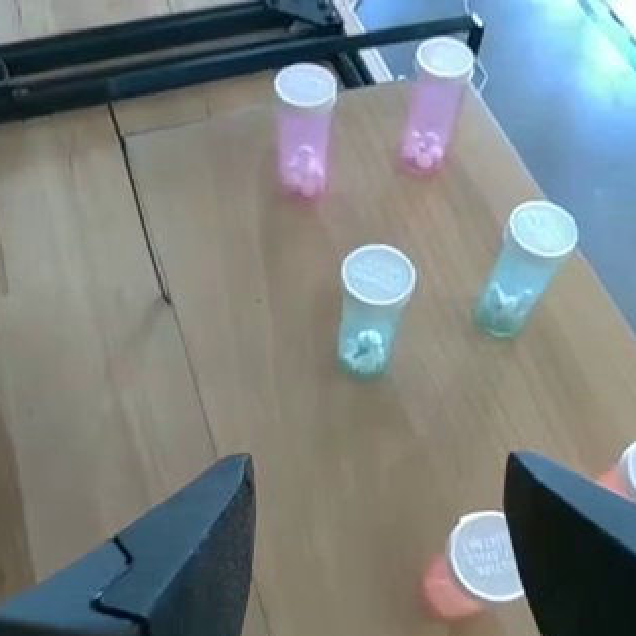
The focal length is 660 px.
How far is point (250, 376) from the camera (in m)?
0.281
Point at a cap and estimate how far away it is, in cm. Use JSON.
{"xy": [480, 547], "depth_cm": 18.9}
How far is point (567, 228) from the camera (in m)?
0.249
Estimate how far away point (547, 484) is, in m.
0.090
